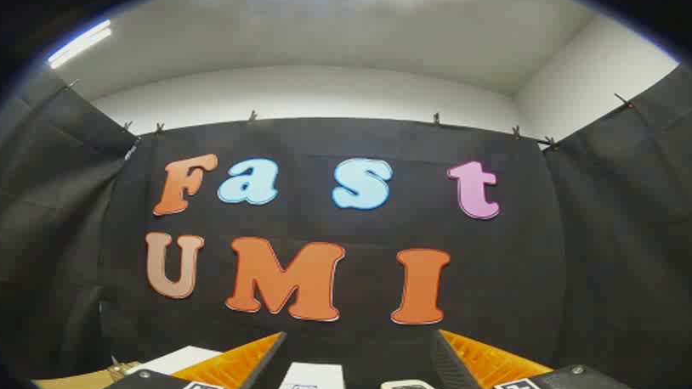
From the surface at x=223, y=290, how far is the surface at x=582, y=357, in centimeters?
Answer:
125.9 cm
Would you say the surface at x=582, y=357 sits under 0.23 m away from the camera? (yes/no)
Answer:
No
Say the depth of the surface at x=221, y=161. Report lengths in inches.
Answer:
40.1 in
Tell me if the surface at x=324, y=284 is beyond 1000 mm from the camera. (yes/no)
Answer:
No
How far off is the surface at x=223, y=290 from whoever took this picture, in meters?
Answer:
0.788 m
